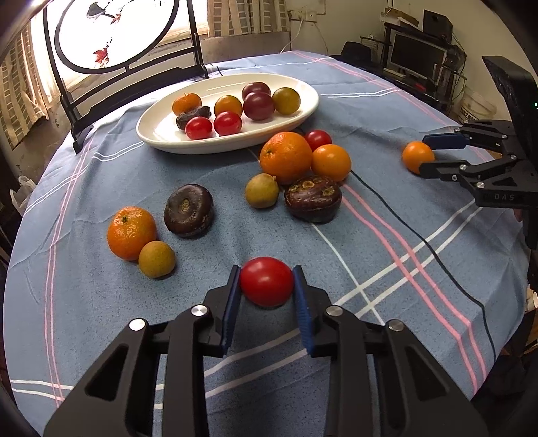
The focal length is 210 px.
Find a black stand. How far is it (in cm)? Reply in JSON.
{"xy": [140, 89], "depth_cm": 34.1}
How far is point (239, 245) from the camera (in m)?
0.140
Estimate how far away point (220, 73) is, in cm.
46.0
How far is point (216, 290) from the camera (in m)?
0.096
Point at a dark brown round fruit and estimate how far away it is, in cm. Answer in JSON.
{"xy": [313, 198], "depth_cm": 13.9}
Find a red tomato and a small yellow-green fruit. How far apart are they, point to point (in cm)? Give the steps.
Red tomato: at (266, 281), depth ~ 10.2 cm
Small yellow-green fruit: at (262, 191), depth ~ 14.8 cm
Offset across the image ~ 5.3 cm
Depth offset = 14.8 - 10.2 = 4.6 cm
Straight-line distance = sqrt(offset across the image**2 + depth offset**2) = sqrt(5.3**2 + 4.6**2) = 7.0 cm
